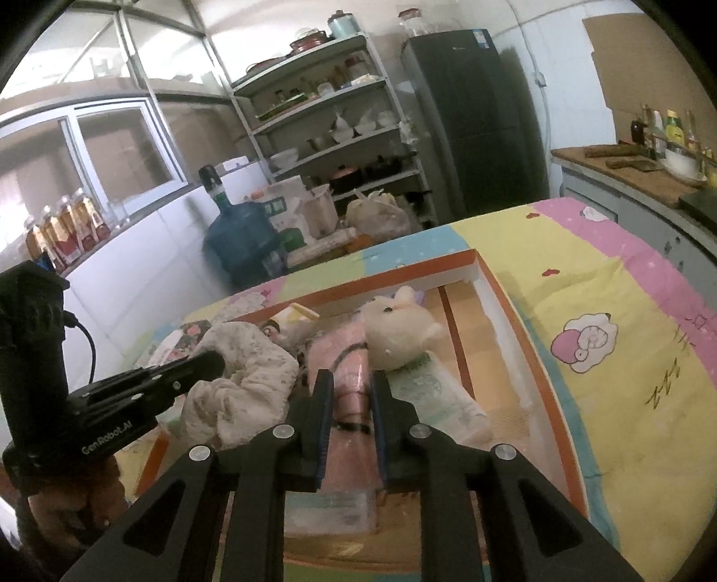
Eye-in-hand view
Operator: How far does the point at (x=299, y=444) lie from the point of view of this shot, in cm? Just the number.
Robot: 7.5
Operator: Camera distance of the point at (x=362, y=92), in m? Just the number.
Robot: 1.523
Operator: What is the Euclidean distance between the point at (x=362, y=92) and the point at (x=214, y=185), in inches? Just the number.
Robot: 54.3
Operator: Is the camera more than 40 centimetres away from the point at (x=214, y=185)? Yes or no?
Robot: yes
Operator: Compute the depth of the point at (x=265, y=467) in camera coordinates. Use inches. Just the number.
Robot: 2.4
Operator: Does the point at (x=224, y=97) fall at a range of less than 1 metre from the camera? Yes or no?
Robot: no
